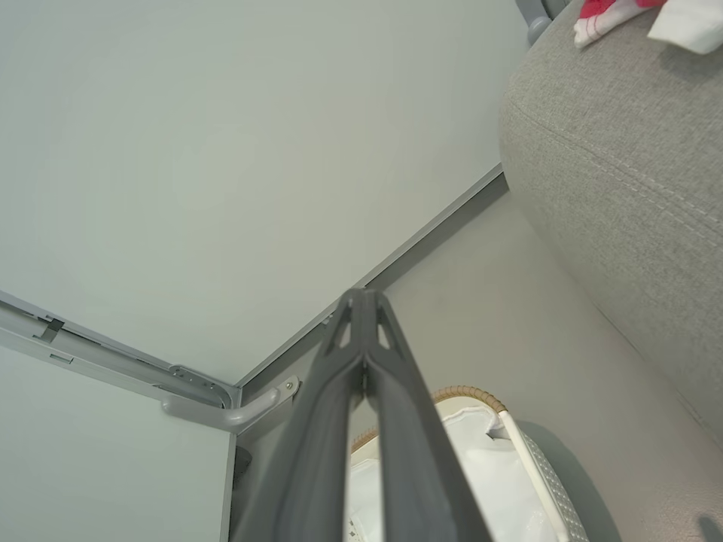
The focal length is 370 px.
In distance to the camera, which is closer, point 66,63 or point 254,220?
point 66,63

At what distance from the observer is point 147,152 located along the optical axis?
1.847ft

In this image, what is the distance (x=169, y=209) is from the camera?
625mm

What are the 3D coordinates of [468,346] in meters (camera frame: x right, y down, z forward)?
(0.177, 0.125, 0.614)

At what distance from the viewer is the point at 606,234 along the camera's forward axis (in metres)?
0.236

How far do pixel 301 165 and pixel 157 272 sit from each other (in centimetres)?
35.0

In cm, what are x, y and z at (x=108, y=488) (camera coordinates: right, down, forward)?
(-41.1, 35.3, 57.2)

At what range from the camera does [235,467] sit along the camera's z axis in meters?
0.828

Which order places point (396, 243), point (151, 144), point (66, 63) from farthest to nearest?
point (396, 243) > point (151, 144) > point (66, 63)

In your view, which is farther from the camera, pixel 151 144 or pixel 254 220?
pixel 254 220

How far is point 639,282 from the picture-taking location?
0.719 feet

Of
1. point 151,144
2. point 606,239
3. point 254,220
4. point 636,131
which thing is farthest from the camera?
point 254,220

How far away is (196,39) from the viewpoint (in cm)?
48.8

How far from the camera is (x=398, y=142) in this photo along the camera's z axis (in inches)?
24.56

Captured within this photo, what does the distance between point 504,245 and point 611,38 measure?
1.476 ft

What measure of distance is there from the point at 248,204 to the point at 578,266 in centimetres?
52.1

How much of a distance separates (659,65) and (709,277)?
0.125 m

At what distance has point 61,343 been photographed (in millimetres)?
658

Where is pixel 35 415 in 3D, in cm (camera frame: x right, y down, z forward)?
(-52.0, 23.2, 55.7)

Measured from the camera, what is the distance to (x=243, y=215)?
65.6 centimetres

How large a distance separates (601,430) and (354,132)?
1.746ft

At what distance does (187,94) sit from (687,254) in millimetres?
593

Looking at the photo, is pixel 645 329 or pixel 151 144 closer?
pixel 645 329
